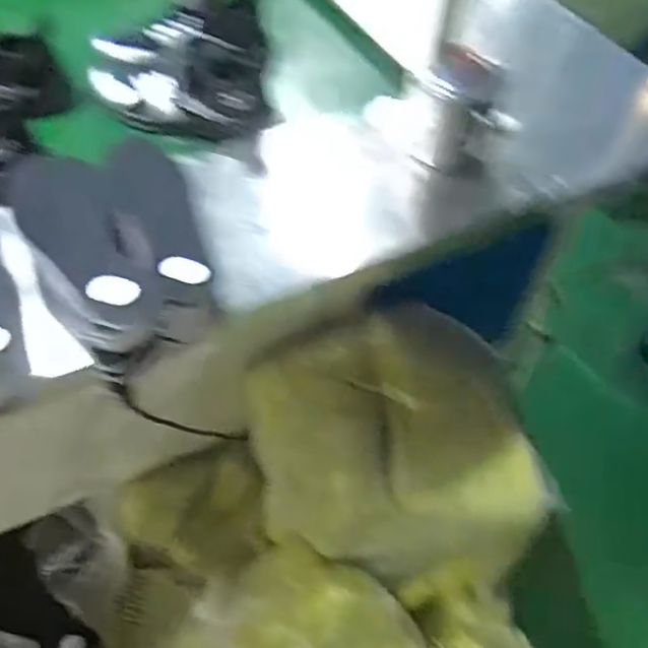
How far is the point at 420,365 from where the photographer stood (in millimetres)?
922

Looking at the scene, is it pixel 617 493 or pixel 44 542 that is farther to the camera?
pixel 617 493

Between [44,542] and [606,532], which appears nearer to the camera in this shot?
[44,542]

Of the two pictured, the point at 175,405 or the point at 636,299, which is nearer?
the point at 175,405

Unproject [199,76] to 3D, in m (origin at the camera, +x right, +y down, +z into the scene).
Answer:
(-0.144, -0.287, 0.798)

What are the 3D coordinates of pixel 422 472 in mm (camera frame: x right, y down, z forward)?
(120, 182, 843)

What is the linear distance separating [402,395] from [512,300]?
17.95 inches

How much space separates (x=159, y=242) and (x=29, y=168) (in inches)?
6.60

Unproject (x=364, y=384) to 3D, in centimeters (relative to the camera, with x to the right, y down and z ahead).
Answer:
(5.4, 8.2, 92.9)

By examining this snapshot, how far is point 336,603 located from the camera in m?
0.86

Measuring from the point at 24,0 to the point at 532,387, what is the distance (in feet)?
4.12

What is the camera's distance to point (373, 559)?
0.88 meters

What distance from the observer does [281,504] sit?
2.993 ft

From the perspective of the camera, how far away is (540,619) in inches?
48.43

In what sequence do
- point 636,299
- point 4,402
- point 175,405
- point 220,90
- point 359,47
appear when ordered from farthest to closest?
1. point 636,299
2. point 359,47
3. point 175,405
4. point 220,90
5. point 4,402

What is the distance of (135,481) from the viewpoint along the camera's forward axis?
107.2 cm

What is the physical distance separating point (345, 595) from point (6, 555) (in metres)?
0.49

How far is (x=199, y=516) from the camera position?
106.6cm

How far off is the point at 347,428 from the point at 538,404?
2.727ft

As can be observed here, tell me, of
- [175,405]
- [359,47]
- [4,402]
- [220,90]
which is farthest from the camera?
[359,47]

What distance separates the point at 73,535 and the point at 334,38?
32.69 inches

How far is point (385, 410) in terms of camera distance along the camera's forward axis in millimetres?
899

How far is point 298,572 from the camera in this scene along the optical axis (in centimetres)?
90.7
